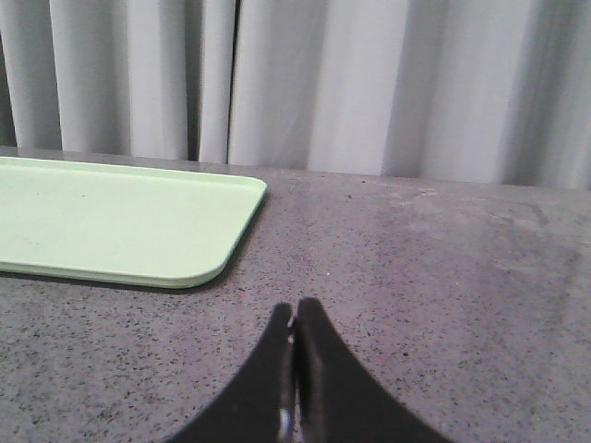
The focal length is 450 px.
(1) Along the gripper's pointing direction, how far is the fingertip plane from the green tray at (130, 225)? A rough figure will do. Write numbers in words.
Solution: thirty centimetres
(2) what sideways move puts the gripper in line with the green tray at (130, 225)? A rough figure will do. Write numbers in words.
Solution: left sixteen centimetres
